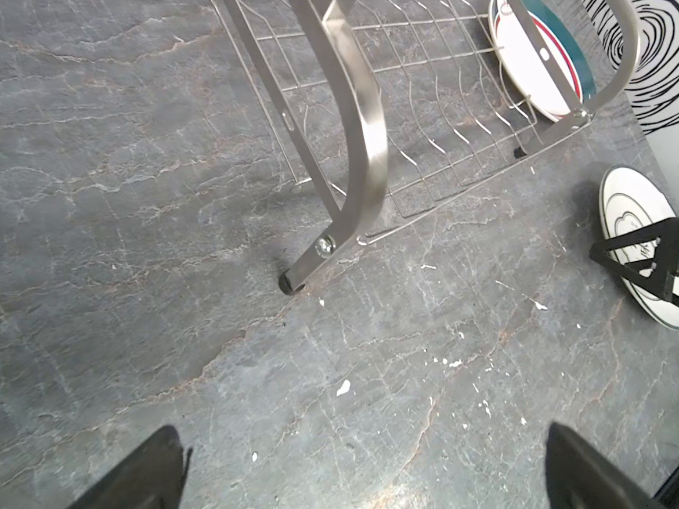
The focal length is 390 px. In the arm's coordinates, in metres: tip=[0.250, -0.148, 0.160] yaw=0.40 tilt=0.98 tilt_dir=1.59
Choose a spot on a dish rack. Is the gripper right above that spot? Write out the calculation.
Dish rack: at (347, 47)
Where the gripper would land: (229, 425)
Error right in the picture ≈ -0.004 m
Error up in the picture ≈ 0.121 m
Picture right, in the arm's axes = (cos(yaw), sin(yaw)) = (cos(0.40), sin(0.40)) = (0.921, 0.389)
Picture up, in the arm's axes = (-sin(yaw), cos(yaw)) = (-0.389, 0.921)
Move = error right * picture right + error up * picture up = -0.004 * (0.921, 0.389) + 0.121 * (-0.389, 0.921) = (-0.051, 0.110) m
New position = tip + move = (0.250, -0.148) + (-0.051, 0.110) = (0.199, -0.038) m
Distance to move = sqrt((-0.051)^2 + 0.110^2) = 0.121 m
Lined up (within 0.02 m)? 0.121 >= 0.02, so no
